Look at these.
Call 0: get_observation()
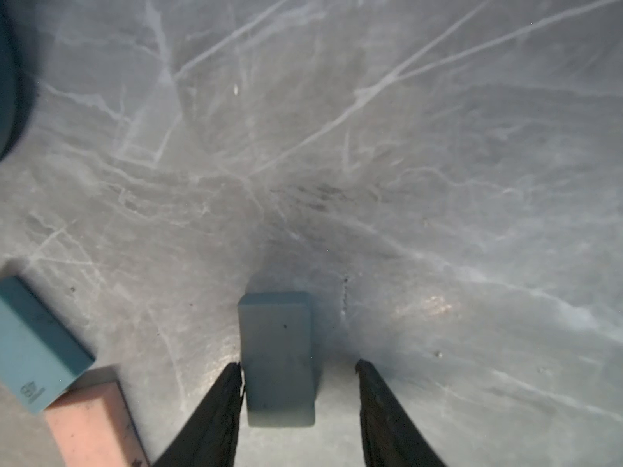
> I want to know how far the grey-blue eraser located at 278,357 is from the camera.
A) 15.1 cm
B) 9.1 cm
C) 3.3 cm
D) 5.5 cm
B
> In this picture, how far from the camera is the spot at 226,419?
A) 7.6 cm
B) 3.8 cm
A
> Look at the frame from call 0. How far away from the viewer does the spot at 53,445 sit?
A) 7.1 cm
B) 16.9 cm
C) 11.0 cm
C
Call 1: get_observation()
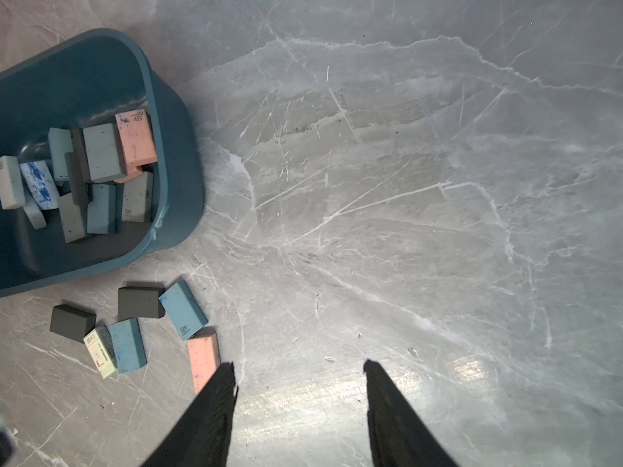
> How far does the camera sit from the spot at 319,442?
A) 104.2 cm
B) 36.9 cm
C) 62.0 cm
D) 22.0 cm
D
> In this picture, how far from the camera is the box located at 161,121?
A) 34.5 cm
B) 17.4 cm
B
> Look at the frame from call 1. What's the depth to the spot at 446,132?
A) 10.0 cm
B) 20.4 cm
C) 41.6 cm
B
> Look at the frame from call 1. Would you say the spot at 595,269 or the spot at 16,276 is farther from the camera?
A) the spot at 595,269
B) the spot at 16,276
B
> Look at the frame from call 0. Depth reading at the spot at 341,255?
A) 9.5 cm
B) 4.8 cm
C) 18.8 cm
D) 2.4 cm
A
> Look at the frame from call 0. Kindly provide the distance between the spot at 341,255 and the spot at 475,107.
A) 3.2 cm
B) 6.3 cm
B
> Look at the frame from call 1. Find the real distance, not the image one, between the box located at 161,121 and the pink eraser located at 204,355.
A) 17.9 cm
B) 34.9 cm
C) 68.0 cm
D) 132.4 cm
A
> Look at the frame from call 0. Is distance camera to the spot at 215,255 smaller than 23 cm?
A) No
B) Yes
B
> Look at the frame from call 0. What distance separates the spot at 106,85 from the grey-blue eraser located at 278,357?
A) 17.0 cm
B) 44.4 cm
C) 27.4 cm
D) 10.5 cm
D
